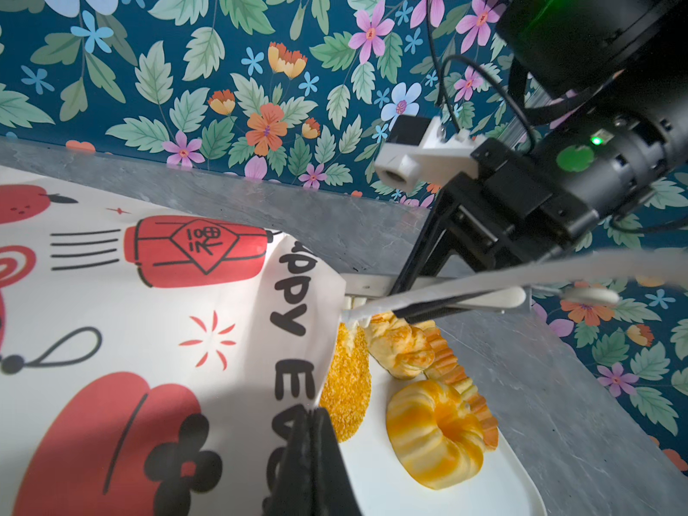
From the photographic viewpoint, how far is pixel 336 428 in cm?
23.6

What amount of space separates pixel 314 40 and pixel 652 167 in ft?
1.379

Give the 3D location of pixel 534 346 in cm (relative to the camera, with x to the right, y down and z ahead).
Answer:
(34.9, 15.4, 57.4)

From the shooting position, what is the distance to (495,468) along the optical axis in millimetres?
337

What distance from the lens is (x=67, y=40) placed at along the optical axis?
0.299 meters

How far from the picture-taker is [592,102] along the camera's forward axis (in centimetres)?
17.6

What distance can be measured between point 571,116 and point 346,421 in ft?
0.815

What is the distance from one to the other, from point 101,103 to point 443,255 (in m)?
0.452

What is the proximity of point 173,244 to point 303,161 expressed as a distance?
457 millimetres

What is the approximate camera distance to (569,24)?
0.545 feet

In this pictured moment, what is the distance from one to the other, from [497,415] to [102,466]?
442 mm

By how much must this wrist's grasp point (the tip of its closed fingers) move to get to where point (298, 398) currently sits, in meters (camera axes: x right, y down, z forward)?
(-0.005, -0.007, 0.003)

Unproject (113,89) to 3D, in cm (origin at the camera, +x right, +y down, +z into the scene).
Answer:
(-30.0, -20.5, 34.7)

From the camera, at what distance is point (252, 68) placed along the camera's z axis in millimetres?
411

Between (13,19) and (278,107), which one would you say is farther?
(278,107)

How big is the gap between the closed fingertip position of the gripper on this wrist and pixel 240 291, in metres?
0.060

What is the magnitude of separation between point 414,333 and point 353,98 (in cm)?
39.3

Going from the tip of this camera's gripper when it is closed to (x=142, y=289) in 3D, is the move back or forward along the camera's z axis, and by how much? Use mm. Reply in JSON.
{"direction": "forward", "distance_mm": 25}

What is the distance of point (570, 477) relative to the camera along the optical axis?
1.286ft

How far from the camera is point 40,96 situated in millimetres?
315

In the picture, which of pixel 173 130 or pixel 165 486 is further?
pixel 173 130

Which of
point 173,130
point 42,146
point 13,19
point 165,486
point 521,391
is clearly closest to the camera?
point 165,486

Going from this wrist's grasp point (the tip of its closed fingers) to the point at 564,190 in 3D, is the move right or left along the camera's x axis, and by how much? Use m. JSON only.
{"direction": "right", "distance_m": 0.114}

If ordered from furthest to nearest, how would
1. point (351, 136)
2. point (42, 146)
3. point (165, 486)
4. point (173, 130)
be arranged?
point (351, 136), point (173, 130), point (42, 146), point (165, 486)

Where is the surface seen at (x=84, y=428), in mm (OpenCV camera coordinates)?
(-85, 52, 85)

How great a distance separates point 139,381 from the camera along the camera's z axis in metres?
0.097

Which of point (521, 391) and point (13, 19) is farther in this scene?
point (521, 391)
